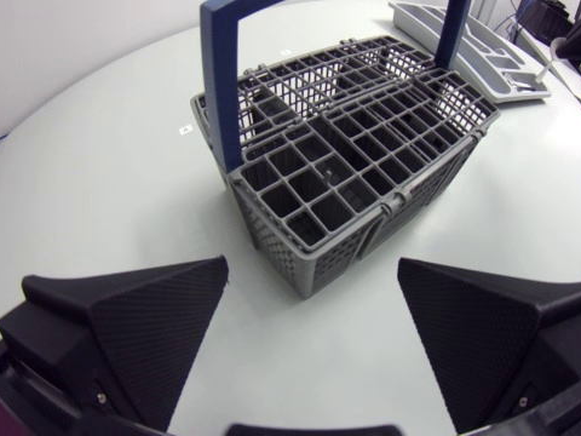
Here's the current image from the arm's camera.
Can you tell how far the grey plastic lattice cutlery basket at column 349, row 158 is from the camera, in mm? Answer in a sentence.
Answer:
The distance between the lens and the grey plastic lattice cutlery basket at column 349, row 158 is 160 mm.
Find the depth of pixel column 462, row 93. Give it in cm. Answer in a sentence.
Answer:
Looking through the camera, pixel column 462, row 93 is about 18.6 cm away.
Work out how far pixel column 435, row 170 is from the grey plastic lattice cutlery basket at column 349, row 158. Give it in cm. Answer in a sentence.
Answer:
Between pixel column 435, row 170 and the grey plastic lattice cutlery basket at column 349, row 158, the distance is 5.3 cm.
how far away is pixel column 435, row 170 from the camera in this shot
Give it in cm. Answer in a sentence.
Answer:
Measured from the camera, pixel column 435, row 170 is 14.4 cm away.
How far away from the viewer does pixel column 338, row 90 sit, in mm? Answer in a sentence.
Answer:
The distance from the camera to pixel column 338, row 90 is 179 mm.
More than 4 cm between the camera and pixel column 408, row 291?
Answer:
yes
